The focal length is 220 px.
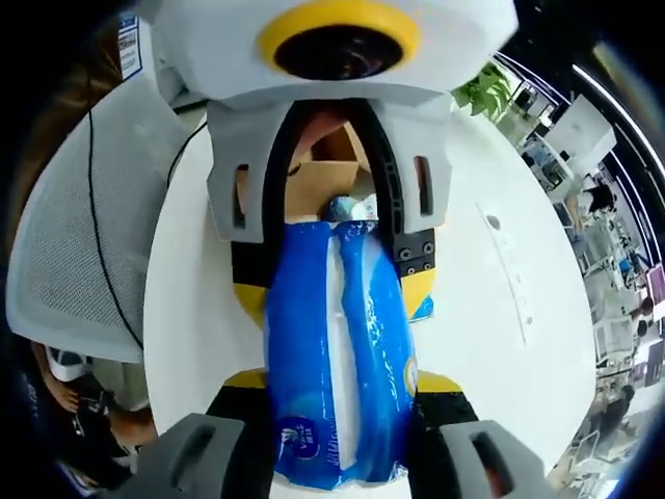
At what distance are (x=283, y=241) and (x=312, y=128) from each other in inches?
2.23

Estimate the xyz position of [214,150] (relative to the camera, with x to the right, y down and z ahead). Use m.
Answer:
(-0.052, -0.048, 0.069)

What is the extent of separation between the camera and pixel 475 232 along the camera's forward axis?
0.341m

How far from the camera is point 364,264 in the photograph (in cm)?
9.3

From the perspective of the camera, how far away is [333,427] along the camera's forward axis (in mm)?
61

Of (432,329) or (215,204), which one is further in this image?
(432,329)

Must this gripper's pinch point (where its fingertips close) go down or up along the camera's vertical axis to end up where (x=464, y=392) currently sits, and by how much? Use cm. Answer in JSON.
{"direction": "down", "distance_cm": 11.1}

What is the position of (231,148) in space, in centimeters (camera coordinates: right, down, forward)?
(-4.4, -4.7, 6.9)

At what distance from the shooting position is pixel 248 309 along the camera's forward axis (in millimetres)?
107

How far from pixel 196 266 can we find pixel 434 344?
306 mm

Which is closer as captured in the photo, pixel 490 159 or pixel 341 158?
pixel 341 158

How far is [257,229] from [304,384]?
0.211 ft

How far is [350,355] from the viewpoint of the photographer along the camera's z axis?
0.076 m

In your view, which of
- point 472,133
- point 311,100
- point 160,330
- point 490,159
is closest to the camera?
point 311,100

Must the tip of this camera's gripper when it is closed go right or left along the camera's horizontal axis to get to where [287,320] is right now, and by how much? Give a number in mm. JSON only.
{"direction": "left", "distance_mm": 33}

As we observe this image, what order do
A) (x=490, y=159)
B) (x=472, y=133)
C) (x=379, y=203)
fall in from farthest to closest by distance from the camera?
(x=472, y=133) → (x=490, y=159) → (x=379, y=203)

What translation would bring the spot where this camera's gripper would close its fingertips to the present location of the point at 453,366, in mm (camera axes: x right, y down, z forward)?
(132, 72, 109)

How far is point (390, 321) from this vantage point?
0.084 m

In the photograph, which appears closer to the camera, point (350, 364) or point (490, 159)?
point (350, 364)

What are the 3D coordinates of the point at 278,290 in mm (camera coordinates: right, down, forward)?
(-27, 10, 90)

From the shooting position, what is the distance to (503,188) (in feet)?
1.475

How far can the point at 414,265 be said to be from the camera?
0.336 ft

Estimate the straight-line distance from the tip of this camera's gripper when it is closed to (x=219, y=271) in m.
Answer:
0.189

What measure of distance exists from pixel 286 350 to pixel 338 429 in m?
0.035

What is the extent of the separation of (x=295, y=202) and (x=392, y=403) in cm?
23.2

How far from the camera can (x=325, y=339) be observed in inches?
3.03

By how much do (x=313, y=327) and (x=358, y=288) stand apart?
0.024 metres
